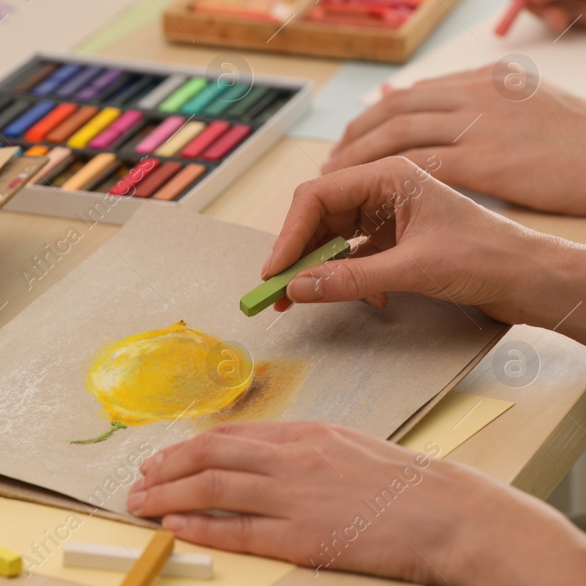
| longest extent of the white pastel stick at (x=131, y=556) | 6 cm |
| depth at the green pastel stick at (x=286, y=276) | 83 cm |
| depth of the white pastel stick at (x=131, y=556) | 72 cm |
